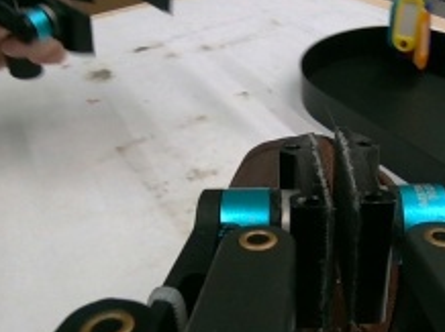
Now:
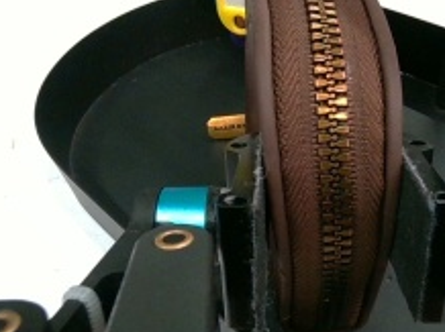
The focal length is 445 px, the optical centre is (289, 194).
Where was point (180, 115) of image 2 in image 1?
[361, 89]
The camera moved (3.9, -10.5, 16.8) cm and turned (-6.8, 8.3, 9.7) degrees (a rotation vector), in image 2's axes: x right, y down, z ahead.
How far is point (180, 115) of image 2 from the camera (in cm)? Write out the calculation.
Match in image 1: (361, 89)
Lens distortion: small
Without the rotation = (361, 89) rotated by (6.8, -8.3, -9.7) degrees = (274, 27)
Parallax in x = 274 - 180 = 94 px
Pixels from centre = 274 - 289 = -15 px
Depth = (focal length * move right - pixels from centre * move ahead) / parallax = (445 * 3.9 - (-15) * 16.8) / 94 = (1735.5 - (-252)) / 94 = 1987.5 / 94 = 21.1 cm
